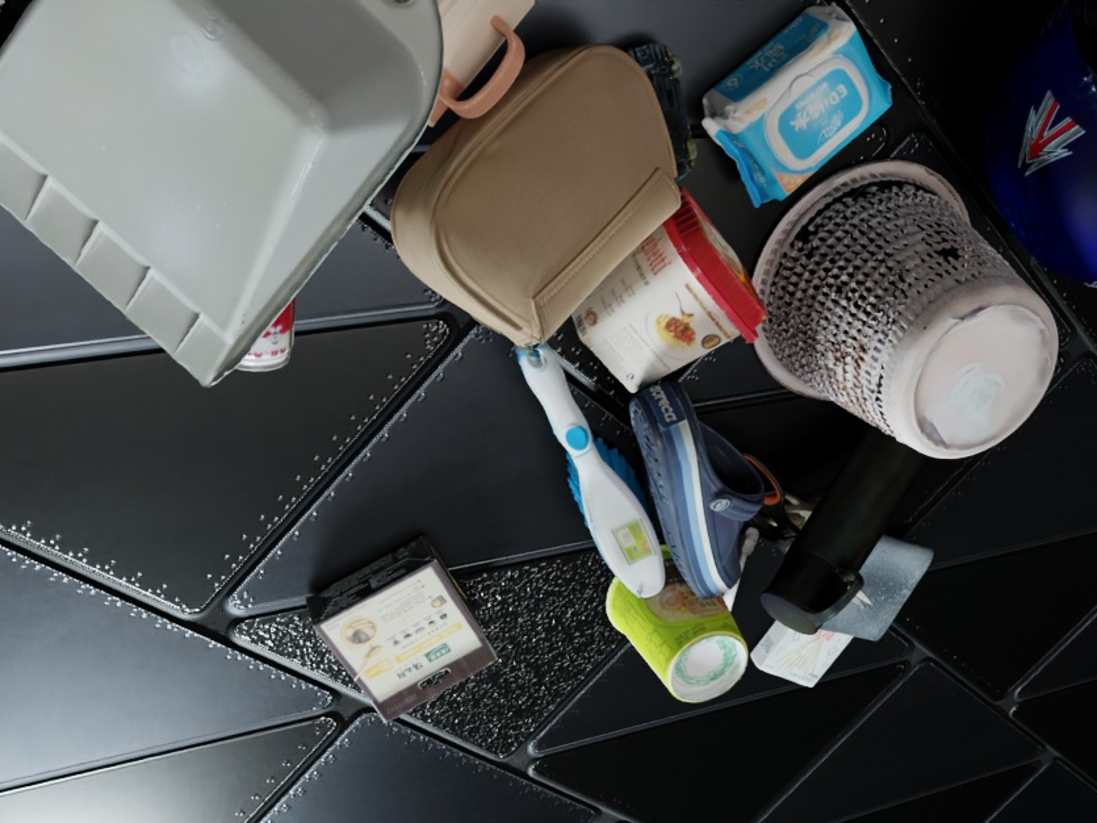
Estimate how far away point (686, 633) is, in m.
1.065
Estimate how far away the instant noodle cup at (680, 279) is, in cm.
93.8
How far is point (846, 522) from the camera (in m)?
1.054
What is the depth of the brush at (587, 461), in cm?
98.7
